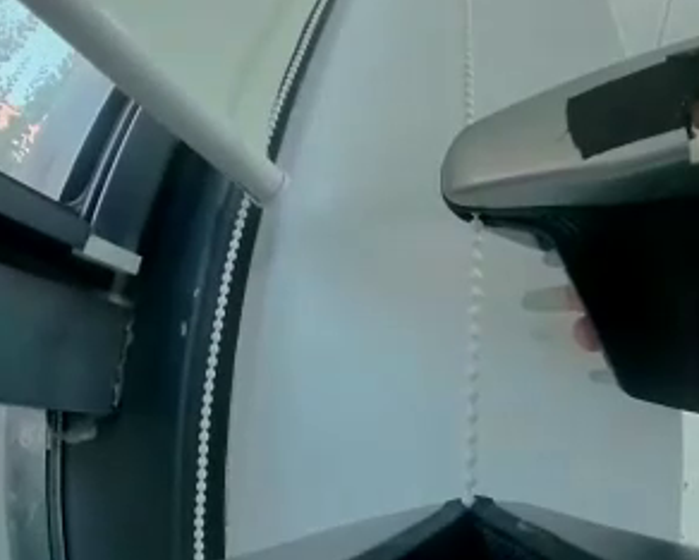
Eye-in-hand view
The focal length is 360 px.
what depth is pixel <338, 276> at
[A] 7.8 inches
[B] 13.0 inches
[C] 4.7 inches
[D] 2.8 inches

[A]

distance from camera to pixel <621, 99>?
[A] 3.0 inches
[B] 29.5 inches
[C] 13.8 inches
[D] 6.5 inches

[A]

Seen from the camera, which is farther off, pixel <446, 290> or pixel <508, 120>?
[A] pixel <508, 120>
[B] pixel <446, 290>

[B]

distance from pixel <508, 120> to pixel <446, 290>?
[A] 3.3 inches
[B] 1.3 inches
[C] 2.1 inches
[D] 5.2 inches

[A]

